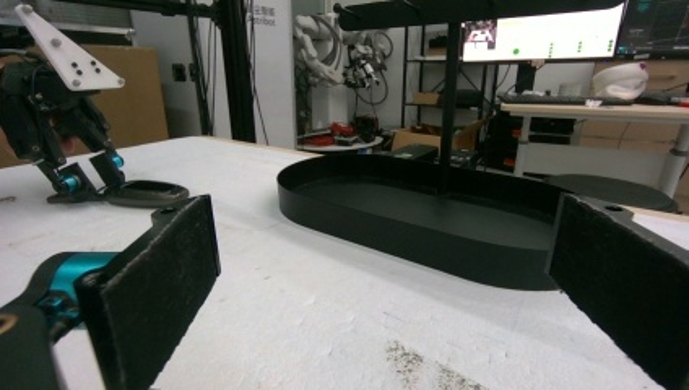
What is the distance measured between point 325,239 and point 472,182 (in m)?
0.179

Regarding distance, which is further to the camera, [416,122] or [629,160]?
[416,122]

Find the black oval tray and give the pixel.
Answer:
[407, 220]

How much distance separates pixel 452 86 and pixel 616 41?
157.2 centimetres

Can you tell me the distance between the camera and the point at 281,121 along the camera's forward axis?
271.2 cm

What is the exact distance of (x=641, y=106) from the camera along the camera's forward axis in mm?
1284

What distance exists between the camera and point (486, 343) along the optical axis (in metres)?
0.175

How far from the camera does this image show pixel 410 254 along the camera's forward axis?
0.826 feet

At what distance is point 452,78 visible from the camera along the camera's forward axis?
0.339 metres

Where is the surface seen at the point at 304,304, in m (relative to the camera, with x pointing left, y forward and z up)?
(0.023, 0.207, -0.065)

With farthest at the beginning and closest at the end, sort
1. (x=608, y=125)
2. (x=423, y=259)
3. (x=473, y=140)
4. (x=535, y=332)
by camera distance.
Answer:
(x=473, y=140) → (x=608, y=125) → (x=423, y=259) → (x=535, y=332)

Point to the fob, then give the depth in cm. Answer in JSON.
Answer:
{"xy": [147, 194], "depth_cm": 36.3}

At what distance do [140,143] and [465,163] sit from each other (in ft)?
5.610

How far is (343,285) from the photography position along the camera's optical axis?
0.225 metres

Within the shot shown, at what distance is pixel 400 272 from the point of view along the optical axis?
0.785 ft

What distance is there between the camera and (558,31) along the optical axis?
4.918ft

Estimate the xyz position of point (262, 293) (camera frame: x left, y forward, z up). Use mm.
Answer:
(50, 218, -61)

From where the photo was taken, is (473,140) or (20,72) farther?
(473,140)

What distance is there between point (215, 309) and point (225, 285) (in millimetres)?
25
